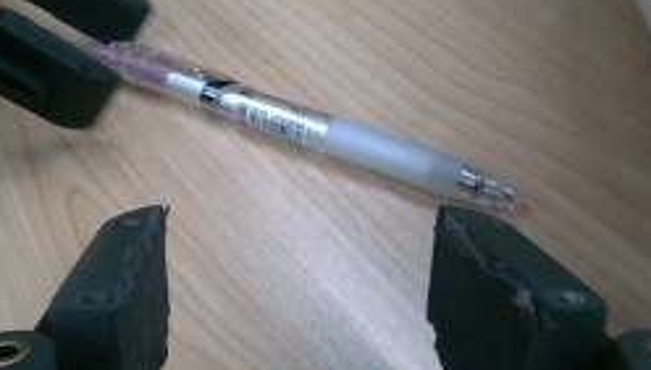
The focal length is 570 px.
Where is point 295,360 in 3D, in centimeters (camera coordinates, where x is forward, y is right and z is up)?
(13.3, -0.7, -4.2)

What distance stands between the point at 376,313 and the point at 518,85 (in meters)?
0.092

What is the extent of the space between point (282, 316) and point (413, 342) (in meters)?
0.032

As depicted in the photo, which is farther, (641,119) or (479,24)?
(479,24)

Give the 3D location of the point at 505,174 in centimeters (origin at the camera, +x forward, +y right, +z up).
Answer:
(16.6, 4.9, 0.3)

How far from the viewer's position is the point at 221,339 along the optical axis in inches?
5.35

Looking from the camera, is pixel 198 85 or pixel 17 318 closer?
pixel 17 318

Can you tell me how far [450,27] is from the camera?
207 mm

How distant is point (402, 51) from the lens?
0.200 m

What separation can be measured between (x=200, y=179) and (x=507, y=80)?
0.101 metres

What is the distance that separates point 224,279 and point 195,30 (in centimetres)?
10.8

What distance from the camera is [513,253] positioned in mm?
85

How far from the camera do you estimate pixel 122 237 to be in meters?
0.084

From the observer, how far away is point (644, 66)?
191 mm

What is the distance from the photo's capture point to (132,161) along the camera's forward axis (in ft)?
0.565

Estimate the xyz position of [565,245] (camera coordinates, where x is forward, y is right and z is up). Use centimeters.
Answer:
(15.2, 6.0, -1.6)

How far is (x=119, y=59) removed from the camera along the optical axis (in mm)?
191

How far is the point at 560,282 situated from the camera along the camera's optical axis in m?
0.077

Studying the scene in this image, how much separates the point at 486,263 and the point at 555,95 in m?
0.117

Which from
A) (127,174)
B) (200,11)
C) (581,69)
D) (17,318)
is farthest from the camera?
(200,11)

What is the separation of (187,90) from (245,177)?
0.039 metres

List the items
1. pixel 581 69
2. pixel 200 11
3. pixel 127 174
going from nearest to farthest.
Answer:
pixel 127 174 → pixel 581 69 → pixel 200 11

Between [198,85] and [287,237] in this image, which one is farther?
[198,85]
